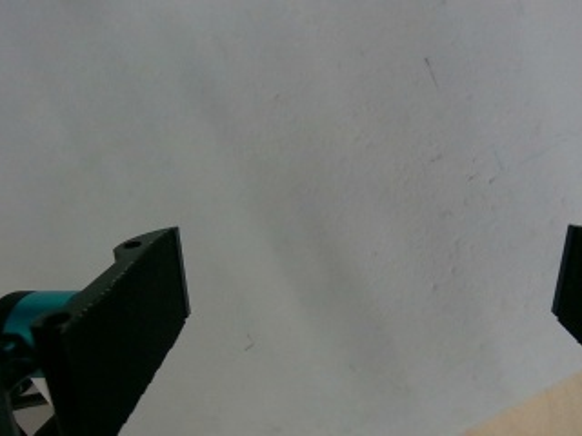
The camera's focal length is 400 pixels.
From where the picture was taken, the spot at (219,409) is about 20.4 centimeters away.
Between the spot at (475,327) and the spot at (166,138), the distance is 17.8 centimeters.
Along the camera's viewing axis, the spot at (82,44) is 17.6 centimeters out.
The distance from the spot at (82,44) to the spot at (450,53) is 16.1 centimeters.
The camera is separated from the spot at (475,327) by 19.7 centimeters.
